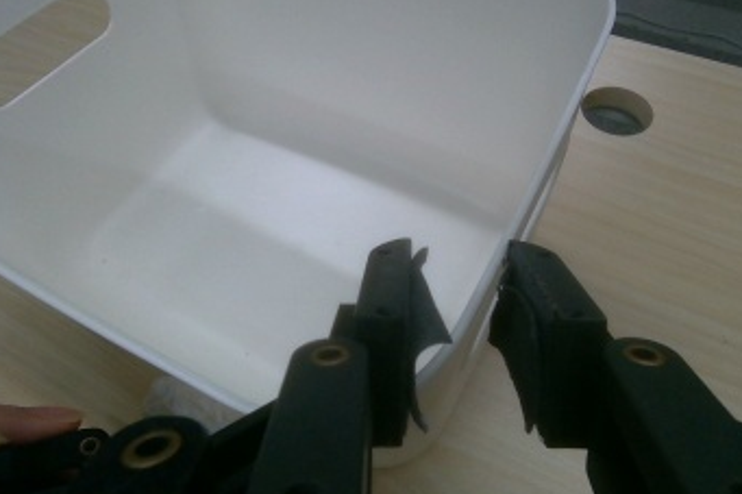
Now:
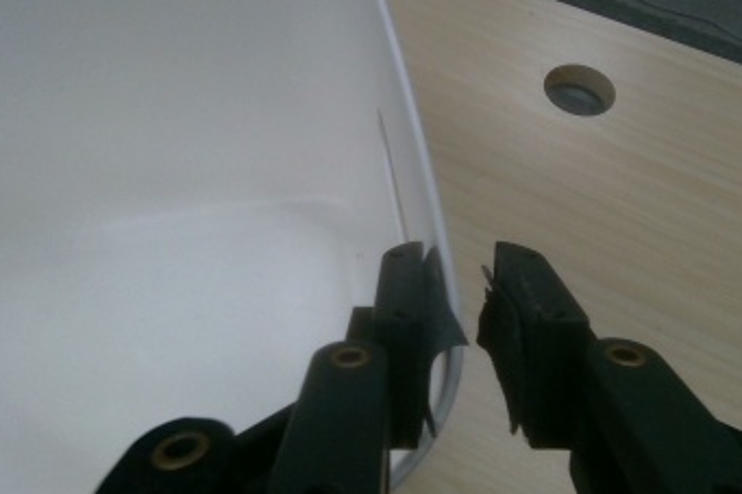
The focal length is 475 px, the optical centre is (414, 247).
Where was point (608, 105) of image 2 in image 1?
[646, 124]
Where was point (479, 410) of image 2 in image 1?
hidden
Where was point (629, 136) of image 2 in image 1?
[671, 152]
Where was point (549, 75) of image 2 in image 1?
[584, 98]
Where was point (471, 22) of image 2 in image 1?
hidden
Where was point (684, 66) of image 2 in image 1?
[717, 81]
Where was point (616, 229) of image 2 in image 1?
[669, 244]
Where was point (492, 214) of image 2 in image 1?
[543, 235]
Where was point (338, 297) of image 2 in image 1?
hidden
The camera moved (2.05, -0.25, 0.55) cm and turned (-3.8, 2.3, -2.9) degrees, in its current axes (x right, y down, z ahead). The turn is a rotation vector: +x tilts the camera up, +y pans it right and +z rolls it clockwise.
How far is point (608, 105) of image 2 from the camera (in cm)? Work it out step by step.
Match in image 1: (646, 124)
Lens distortion: small
Corrected for the turn = (646, 124) rotated by (3.8, -2.3, 2.9) degrees = (634, 104)
Shift in x = 634 - 608 = 26 px
Pixels from centre = 634 - 414 = 220 px
Depth = (focal length * move right - pixels from centre * move ahead) / shift = (475 * 2.05 - 220 * 0.55) / 26 = (973.75 - 121) / 26 = 852.75 / 26 = 32.8 cm
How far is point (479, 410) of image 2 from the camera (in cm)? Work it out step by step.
Match in image 1: hidden, so can't triangulate
Estimated depth ≈ 22.5 cm
